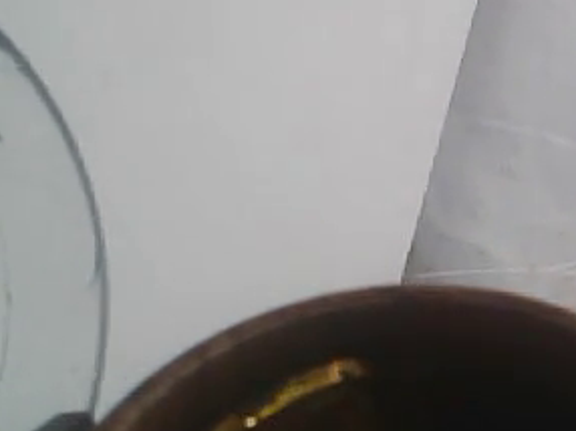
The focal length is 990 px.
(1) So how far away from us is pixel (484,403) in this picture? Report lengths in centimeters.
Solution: around 12.4 cm
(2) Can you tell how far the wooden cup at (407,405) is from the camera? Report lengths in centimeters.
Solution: around 12.7 cm
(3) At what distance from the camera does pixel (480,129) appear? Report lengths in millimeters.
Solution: around 833 mm
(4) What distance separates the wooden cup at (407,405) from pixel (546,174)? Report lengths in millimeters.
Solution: around 681 mm
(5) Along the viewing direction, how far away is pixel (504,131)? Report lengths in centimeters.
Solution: around 82.1 cm
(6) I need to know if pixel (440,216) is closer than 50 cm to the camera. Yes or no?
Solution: no
